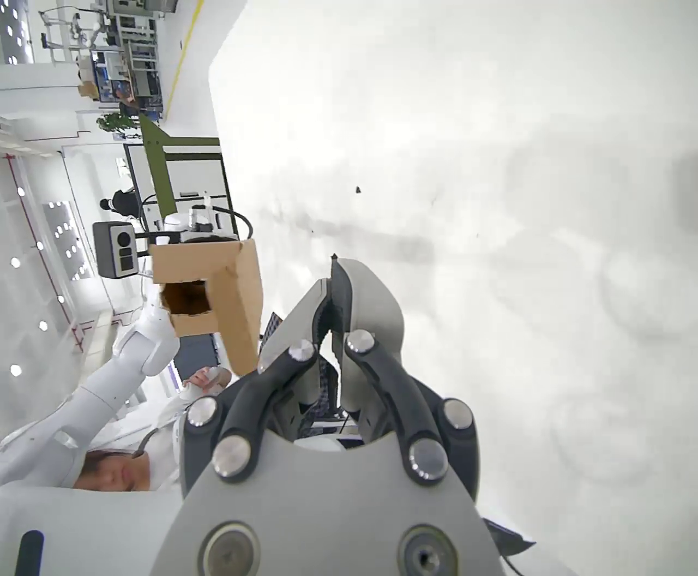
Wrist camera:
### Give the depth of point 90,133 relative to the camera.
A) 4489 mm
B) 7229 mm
A

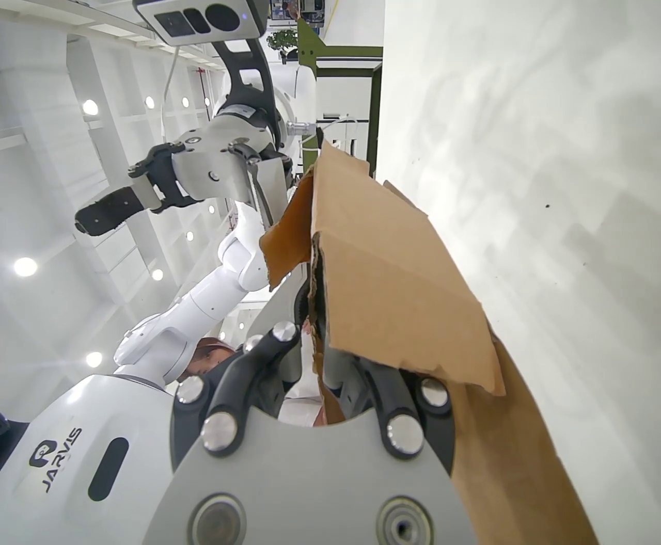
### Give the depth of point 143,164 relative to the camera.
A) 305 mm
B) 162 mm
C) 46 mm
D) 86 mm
B

